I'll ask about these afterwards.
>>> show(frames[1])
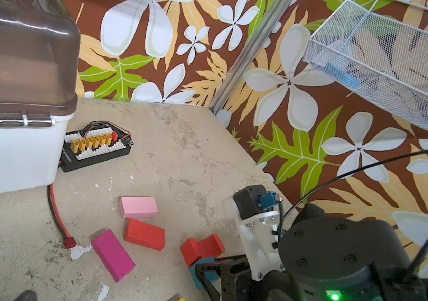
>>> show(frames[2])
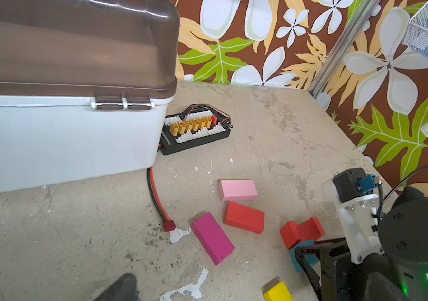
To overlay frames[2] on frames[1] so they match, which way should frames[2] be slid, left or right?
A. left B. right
A.
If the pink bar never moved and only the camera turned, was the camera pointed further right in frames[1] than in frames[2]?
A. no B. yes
B.
